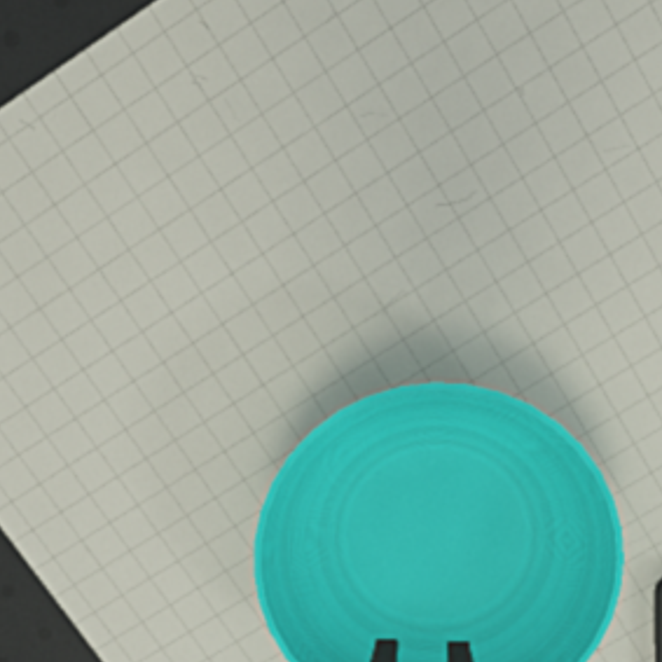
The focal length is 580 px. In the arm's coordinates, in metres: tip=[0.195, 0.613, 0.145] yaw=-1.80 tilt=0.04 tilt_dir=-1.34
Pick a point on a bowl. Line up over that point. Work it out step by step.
Bowl: pixel (438, 550)
Spot straight below the gripper: (417, 516)
Error right in the image ≈ 0.010 m
Error up in the image ≈ -0.016 m
Image right, in the arm's axes = (cos(yaw), sin(yaw)) = (cos(-1.80), sin(-1.80)) = (-0.227, -0.974)
Image up, in the arm's axes = (-sin(yaw), cos(yaw)) = (0.974, -0.227)
Move = error right × image right + error up × image up = 0.010 × (-0.227, -0.974) + (-0.016) × (0.974, -0.227) = (-0.018, -0.006) m
New position = tip + move = (0.195, 0.613) + (-0.018, -0.006) = (0.177, 0.607) m
Distance to move = √((-0.018)² + (-0.006)²) = 0.019 m
Lined up before the move (within 0.02 m)? 0.019 < 0.02, so yes
